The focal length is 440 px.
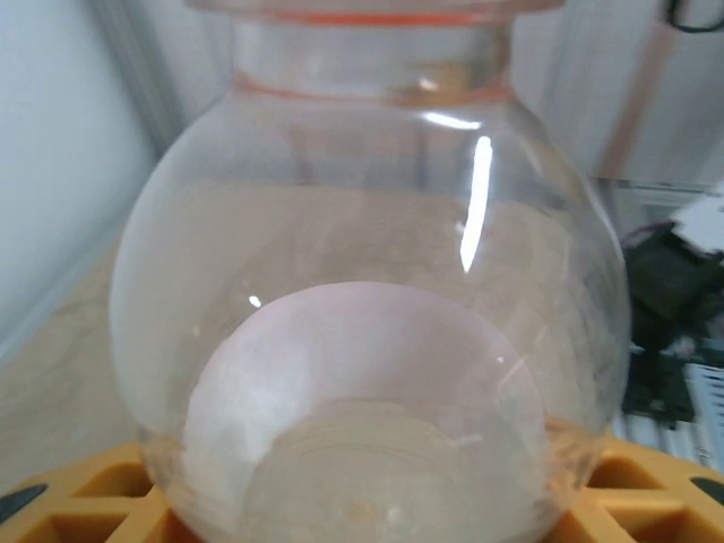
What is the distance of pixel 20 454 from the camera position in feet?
1.523

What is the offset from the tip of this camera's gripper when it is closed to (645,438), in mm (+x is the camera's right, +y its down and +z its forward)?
(282, 132, 335)

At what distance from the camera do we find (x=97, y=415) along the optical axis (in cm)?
48.8

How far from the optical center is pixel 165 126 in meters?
0.831

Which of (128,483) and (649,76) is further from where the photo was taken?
(649,76)

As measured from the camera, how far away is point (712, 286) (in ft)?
1.255

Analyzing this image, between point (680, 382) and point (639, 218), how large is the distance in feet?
0.910

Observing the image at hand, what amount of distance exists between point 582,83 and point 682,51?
117 millimetres

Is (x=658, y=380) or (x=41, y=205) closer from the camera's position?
(x=658, y=380)

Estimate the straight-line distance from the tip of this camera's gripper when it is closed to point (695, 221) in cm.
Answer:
43.5

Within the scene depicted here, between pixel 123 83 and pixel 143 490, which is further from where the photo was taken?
pixel 123 83

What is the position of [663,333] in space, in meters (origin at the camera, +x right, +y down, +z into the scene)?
(0.308, 0.065, 0.440)

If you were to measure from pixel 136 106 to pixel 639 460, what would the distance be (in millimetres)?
945

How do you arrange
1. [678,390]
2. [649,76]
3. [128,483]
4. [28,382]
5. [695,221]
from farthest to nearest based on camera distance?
[649,76], [28,382], [678,390], [695,221], [128,483]

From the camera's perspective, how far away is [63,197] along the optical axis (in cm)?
70.4

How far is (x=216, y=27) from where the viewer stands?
68.2 centimetres

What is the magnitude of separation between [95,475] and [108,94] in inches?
34.37

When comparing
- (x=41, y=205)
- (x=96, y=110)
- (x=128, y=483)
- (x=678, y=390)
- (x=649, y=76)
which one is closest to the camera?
(x=128, y=483)

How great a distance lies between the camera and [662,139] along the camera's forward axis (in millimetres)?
646

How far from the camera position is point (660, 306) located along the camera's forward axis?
0.407 metres

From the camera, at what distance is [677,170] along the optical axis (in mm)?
672

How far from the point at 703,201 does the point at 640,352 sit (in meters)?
0.172

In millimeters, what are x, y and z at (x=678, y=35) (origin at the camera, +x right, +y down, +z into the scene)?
(404, -293, 550)

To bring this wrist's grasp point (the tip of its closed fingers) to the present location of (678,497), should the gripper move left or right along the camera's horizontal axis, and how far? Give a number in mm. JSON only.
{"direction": "right", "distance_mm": 42}

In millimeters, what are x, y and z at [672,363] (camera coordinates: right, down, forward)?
(340, 103, 471)

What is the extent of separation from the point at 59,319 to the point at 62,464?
0.216 metres

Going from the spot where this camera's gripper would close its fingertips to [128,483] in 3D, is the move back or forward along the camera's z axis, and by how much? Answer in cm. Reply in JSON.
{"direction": "back", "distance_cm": 2.2}
